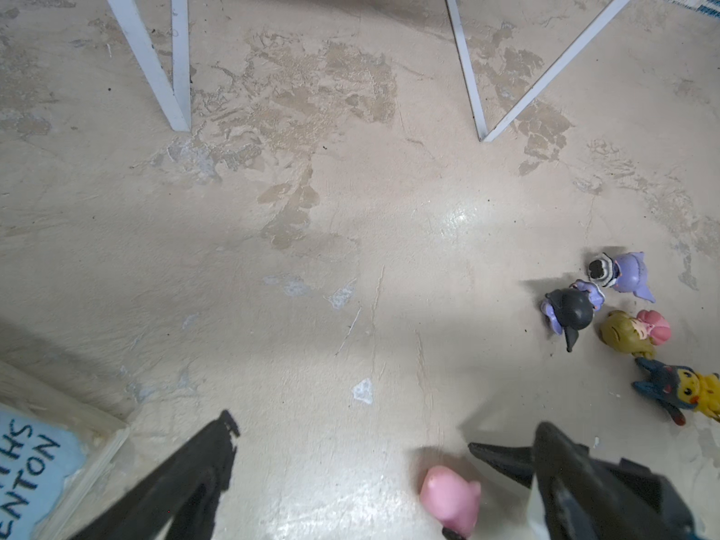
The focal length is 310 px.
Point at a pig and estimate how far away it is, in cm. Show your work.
Position in the image: (452, 497)
Edges: (421, 485), (478, 512)
Span in pixels = √((478 − 421)² + (512 − 485)²) = 63 px
True span ≈ 4.3 cm
Distance from the camera = focal length × true span ÷ span in pixels = 310 × 4.3 ÷ 63 = 21.2 cm
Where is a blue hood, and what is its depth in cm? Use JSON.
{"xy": [664, 381], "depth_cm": 29.8}
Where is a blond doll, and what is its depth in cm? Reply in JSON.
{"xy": [631, 335], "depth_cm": 28.3}
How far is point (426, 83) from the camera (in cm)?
32.9
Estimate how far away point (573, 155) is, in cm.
36.9
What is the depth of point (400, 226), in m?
0.279
